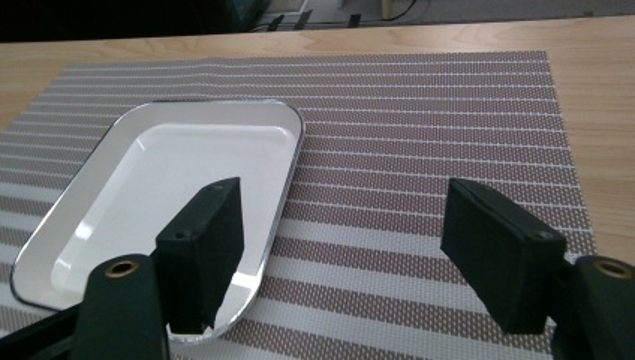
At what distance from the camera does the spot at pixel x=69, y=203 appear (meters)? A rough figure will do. It's about 0.21 meters away.
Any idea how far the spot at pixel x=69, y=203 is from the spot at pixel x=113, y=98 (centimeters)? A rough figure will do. It comes to 13 centimeters.
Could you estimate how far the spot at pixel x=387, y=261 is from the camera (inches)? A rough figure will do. The camera is 6 inches from the spot at pixel x=387, y=261.
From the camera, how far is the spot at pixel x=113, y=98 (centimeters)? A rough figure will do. Estimated at 30 centimeters.
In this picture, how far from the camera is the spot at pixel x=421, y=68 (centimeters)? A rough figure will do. Looks like 24 centimeters.
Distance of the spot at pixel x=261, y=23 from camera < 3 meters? yes
